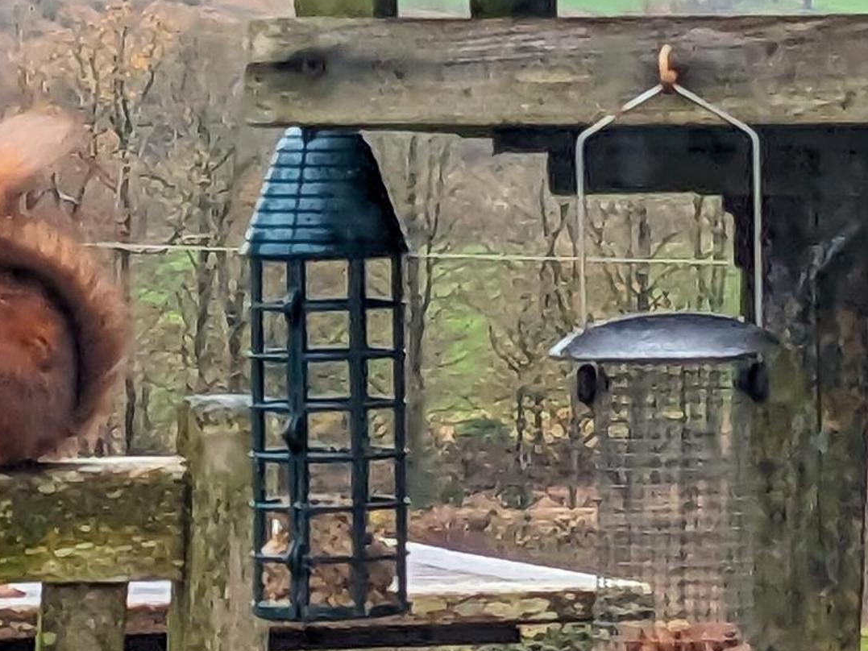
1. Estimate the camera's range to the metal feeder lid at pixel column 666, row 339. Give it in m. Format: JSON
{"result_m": 1.593}
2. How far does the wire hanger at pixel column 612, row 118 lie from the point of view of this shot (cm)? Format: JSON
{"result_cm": 161.7}
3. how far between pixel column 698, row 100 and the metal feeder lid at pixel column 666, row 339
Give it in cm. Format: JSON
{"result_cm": 12.2}
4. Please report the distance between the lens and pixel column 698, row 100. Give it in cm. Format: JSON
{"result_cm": 161.4}
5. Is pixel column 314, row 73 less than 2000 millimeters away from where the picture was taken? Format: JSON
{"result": true}
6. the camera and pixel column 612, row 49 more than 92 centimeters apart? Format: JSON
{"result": true}
